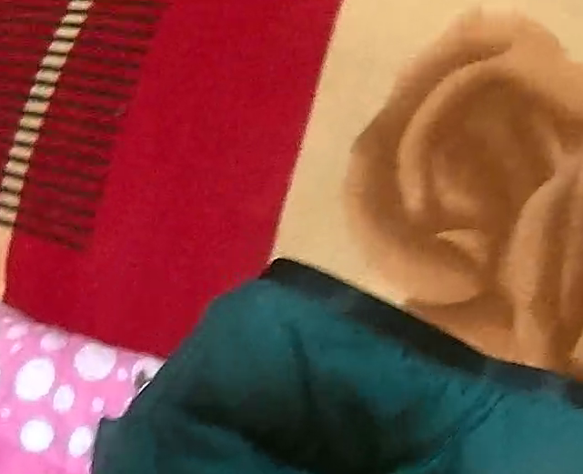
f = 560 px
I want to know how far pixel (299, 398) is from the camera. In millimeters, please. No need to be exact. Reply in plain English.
It's roughly 137mm from the lens.
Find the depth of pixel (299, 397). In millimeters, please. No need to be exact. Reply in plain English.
Pixel (299, 397) sits about 137mm away.
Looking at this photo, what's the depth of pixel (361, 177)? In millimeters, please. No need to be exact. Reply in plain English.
About 244mm.
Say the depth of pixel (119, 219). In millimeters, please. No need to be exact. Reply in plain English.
255mm.
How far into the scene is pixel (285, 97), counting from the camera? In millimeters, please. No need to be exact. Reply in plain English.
The depth is 248mm.
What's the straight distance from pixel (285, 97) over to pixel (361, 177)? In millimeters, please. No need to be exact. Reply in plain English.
About 49mm, straight-line.
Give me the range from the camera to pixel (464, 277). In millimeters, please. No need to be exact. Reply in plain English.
It's 241mm away.
